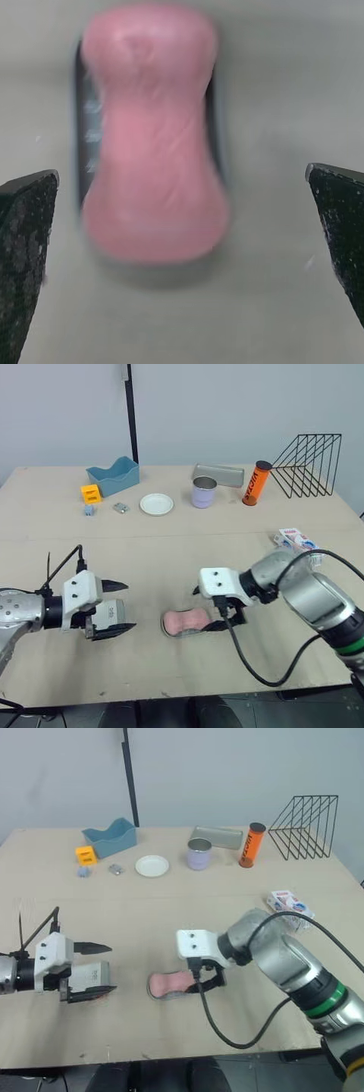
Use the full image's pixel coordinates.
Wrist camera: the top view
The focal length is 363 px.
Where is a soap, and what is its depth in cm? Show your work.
Pixel: (152, 130)
Edge pixels: (140, 3), (159, 264)
Span in pixels = sqrt((159 - 140)^2 + (264 - 3)^2) = 262 px
Physical span: about 9.1 cm
Distance = focal length * physical span / span in pixels = 363 * 9.1 / 262 = 12.6 cm
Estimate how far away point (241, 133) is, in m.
0.15
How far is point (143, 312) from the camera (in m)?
0.12
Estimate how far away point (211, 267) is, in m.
0.13
